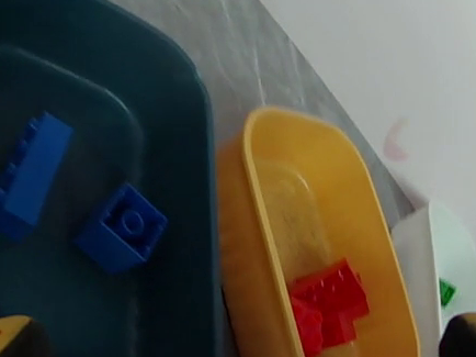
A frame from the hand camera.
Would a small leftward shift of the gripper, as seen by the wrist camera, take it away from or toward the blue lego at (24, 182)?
toward
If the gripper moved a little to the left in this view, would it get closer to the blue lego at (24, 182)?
yes
